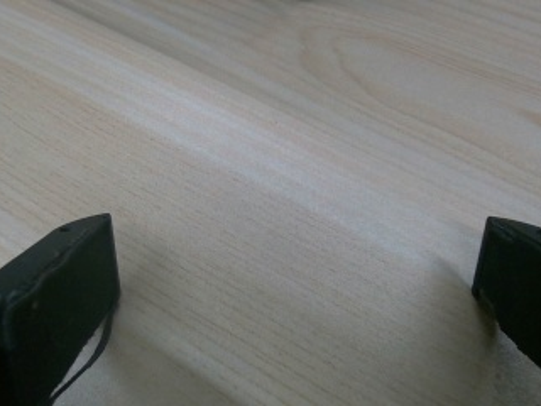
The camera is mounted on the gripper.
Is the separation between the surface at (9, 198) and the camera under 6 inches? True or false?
True
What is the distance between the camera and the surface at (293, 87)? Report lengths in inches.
~5.1 inches
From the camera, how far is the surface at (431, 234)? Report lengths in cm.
~10.6 centimeters
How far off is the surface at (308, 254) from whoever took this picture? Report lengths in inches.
~4.0 inches
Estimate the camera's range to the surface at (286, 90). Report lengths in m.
~0.129 meters
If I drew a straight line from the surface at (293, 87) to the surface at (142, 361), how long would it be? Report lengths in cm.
~9.8 centimeters
